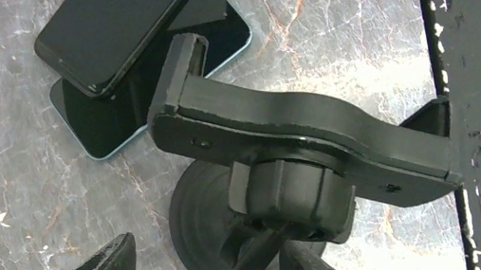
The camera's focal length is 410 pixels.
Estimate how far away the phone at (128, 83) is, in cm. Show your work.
Physical size ≈ 14.4 cm
Endpoints: (70, 129), (229, 4)
Size in pixels = √((229 - 70)² + (129 - 4)²) = 202 px
Distance = focal length × physical size / size in pixels = 410 × 14.4 / 202 = 29.2 cm
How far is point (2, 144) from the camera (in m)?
0.313
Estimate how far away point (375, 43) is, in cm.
28.7
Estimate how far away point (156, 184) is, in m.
0.303
